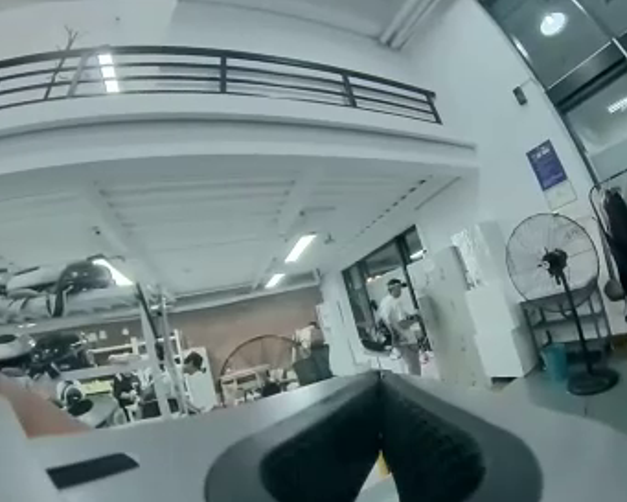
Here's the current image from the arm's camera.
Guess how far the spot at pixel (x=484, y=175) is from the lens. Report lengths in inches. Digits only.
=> 116.6
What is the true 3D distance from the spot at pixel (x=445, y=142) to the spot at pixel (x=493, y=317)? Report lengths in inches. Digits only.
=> 83.7
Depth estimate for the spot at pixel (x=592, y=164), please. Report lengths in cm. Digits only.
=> 193.7
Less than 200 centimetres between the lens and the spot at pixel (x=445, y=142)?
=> no
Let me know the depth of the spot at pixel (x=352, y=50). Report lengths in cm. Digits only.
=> 345.5
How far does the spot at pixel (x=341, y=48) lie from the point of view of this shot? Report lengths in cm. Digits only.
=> 339.9
